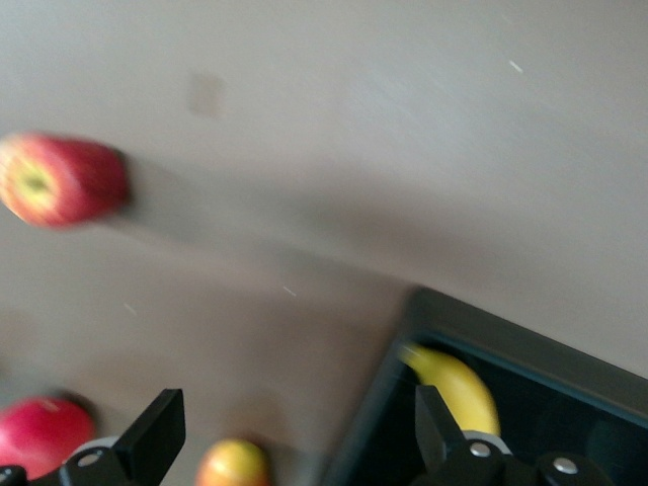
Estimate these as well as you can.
> If a zoomed-in crop is centered on the red apple at (44,429) and I want it on the yellow banana at (469,400) instead, which way do I slide the crop, left or right?
right
> If this photo were mirrored horizontally, which would appear on the left, the yellow banana at (469,400) or the red apple at (44,429)?
the yellow banana
